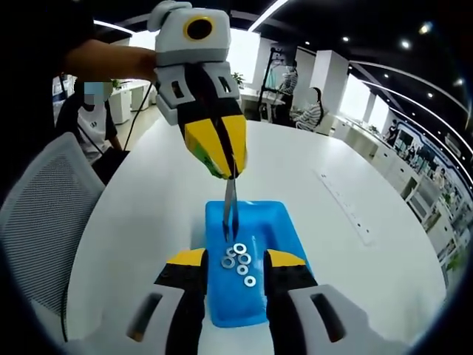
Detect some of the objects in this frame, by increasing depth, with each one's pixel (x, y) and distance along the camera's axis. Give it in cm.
metal washer: [249, 281]; 18.0 cm
metal washer: [242, 270]; 19.3 cm
metal washer: [230, 252]; 21.3 cm
metal washer: [240, 248]; 22.1 cm
blue plastic tray: [264, 225]; 25.7 cm
white power strip: [345, 207]; 34.1 cm
white cabinet: [119, 102]; 211.2 cm
white cabinet: [342, 129]; 242.7 cm
green potted plant: [239, 78]; 263.8 cm

